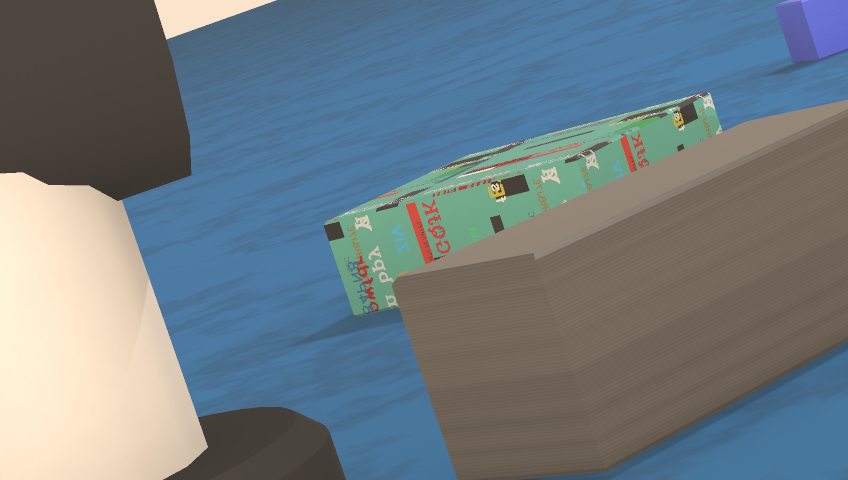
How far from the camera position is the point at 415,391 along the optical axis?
0.651m

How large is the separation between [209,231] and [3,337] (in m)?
0.825

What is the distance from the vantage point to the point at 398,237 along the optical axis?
791 millimetres

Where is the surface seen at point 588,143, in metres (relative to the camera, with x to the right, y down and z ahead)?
(0.045, -0.026, 0.776)

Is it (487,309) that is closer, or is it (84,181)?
(84,181)

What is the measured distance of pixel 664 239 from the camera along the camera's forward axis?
514mm

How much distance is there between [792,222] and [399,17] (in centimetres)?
251.6

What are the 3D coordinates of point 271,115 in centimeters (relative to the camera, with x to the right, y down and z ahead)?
(-10.6, -8.6, 198.5)

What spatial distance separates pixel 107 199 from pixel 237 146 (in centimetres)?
133.7

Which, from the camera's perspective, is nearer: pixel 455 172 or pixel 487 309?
pixel 487 309

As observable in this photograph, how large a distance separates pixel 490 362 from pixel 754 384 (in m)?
0.050

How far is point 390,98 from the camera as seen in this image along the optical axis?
1.732 metres

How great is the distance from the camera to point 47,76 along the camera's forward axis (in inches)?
16.14

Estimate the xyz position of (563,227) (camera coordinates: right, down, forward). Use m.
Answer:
(0.025, -0.002, 0.516)

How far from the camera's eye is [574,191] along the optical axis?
75.4 cm

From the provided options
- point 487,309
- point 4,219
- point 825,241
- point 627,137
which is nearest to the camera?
point 4,219

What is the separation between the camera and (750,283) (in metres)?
0.526

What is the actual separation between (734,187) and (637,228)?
26mm

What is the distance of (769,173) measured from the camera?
533 mm

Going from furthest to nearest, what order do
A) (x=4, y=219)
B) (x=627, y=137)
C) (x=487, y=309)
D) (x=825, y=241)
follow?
1. (x=627, y=137)
2. (x=825, y=241)
3. (x=487, y=309)
4. (x=4, y=219)

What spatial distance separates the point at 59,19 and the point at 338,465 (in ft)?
0.276

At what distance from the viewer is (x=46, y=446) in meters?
0.418

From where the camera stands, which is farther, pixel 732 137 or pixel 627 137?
pixel 627 137
